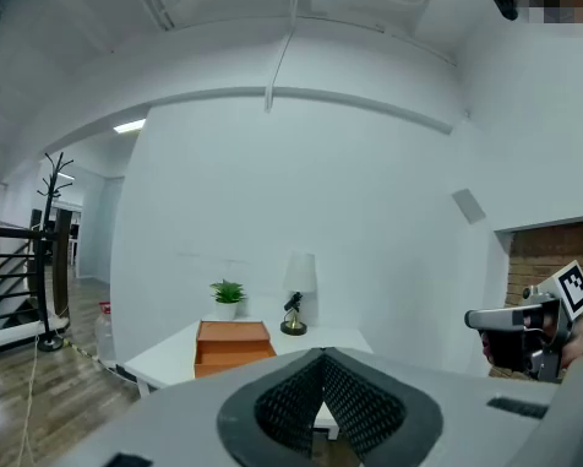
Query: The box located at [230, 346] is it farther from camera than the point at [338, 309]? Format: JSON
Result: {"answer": false}
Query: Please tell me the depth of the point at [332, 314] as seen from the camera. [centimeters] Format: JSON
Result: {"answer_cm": 91.1}
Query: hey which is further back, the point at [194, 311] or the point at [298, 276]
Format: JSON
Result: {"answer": "point at [194, 311]"}
